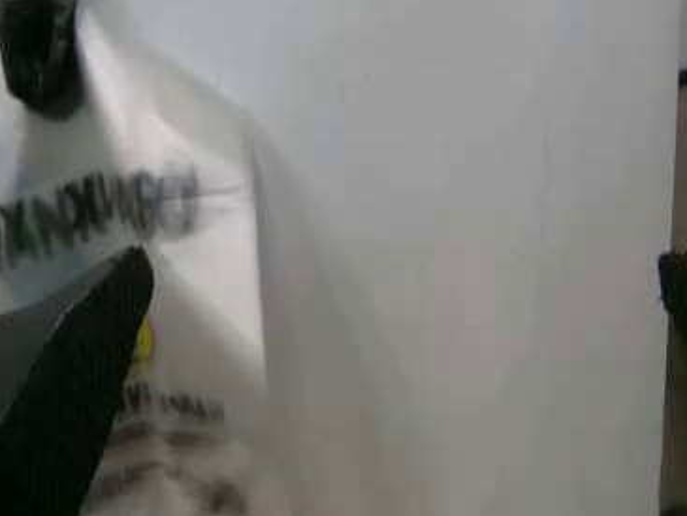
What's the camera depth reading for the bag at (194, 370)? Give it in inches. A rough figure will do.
19 inches.

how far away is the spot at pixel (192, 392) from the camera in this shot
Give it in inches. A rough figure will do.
19 inches.

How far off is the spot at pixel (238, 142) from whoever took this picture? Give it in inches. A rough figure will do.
19 inches.

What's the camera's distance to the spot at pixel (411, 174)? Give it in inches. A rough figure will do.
21 inches.

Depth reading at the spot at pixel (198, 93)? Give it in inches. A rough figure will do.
19 inches.

